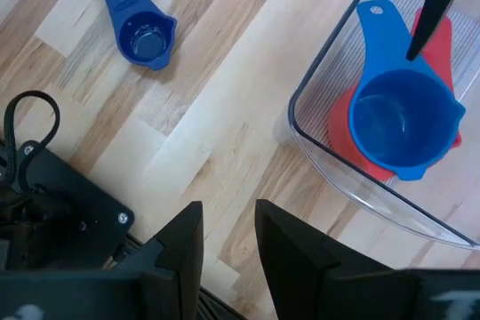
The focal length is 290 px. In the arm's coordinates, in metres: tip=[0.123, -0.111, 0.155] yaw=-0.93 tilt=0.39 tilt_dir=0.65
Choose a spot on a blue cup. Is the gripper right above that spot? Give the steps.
Blue cup: pixel (404, 120)
Going straight down, the gripper lands at: (213, 189)
Offset right in the picture ~ 0.173 m
Offset up in the picture ~ 0.063 m
Picture right, in the arm's axes = (cos(yaw), sin(yaw)) = (cos(-0.93), sin(-0.93)) = (0.598, -0.802)
Picture up, in the arm's axes = (-sin(yaw), cos(yaw)) = (0.802, 0.598)
Move = offset right * picture right + offset up * picture up = 0.173 * (0.598, -0.802) + 0.063 * (0.802, 0.598) = (0.154, -0.101) m
Goal = tip + move = (0.123, -0.111) + (0.154, -0.101) = (0.277, -0.212) m
Length of the move = sqrt(0.154**2 + (-0.101)**2) = 0.184 m
Lined up (within 0.02 m)? 0.184 >= 0.02, so no
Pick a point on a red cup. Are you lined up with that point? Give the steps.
Red cup: pixel (443, 49)
Going straight down, the gripper lands at: (213, 189)
Offset right in the picture ~ 0.182 m
Offset up in the picture ~ 0.114 m
Picture right, in the arm's axes = (cos(yaw), sin(yaw)) = (cos(-0.93), sin(-0.93)) = (0.598, -0.802)
Picture up, in the arm's axes = (-sin(yaw), cos(yaw)) = (0.802, 0.598)
Move = offset right * picture right + offset up * picture up = 0.182 * (0.598, -0.802) + 0.114 * (0.802, 0.598) = (0.200, -0.078) m
Goal = tip + move = (0.123, -0.111) + (0.200, -0.078) = (0.323, -0.189) m
Length of the move = sqrt(0.200**2 + (-0.078)**2) = 0.215 m
Lined up (within 0.02 m)? 0.215 >= 0.02, so no
